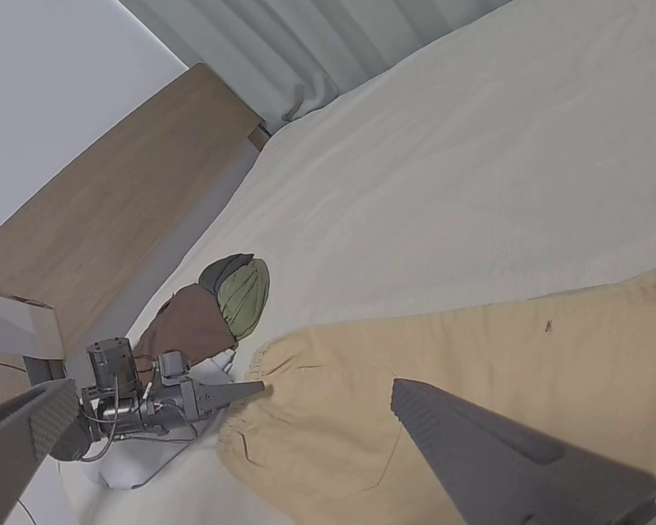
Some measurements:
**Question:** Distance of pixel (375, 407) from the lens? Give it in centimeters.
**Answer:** Its depth is about 31 centimeters.

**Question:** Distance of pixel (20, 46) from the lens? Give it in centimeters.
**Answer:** Its depth is about 75 centimeters.

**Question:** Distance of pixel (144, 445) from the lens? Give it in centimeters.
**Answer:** Its depth is about 44 centimeters.

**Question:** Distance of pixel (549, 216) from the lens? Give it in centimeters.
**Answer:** Its depth is about 35 centimeters.

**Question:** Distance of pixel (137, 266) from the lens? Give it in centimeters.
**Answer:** Its depth is about 97 centimeters.

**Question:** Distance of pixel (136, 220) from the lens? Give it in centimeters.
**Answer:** Its depth is about 99 centimeters.

